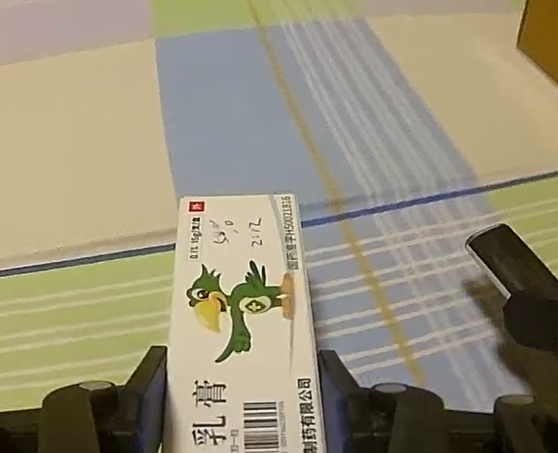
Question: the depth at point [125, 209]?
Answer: 0.257 m

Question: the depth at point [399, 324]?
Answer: 0.222 m

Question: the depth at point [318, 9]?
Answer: 0.396 m

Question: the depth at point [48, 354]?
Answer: 0.204 m

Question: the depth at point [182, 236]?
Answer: 0.173 m

